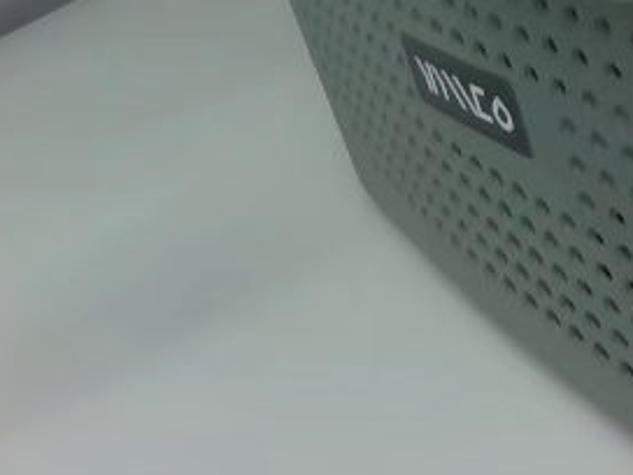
**Question:** what is distance of the surface at [441, 401] to the camera
I need it in mm.
**Answer:** Somewhere near 414 millimetres.

**Question:** Which one is less deep in the scene, the surface at [5, 80] or the surface at [45, 238]?
**Answer:** The surface at [45, 238] is the nearer one.

**Question:** From this vantage point, how far off is the surface at [236, 168], in mm?
**Answer:** About 566 millimetres.

**Question:** In the actual world, the surface at [459, 57] is how far from the surface at [441, 401], in mm?
**Answer:** Estimated: 119 millimetres.

**Question:** Estimate the camera's range to the surface at [459, 57]. I need it in mm.
**Answer:** The camera is 338 millimetres from the surface at [459, 57].

**Question:** What's the distance to the surface at [627, 10] from the camera position, in mm?
**Answer:** The surface at [627, 10] sits about 255 millimetres away.

**Question:** Would you say the surface at [627, 387] lies more than 800 millimetres from where the camera is? Return a boolean.
**Answer:** False

**Question:** how far the surface at [627, 10] from the surface at [627, 387]
I need it in mm.
**Answer:** My estimate is 129 millimetres.

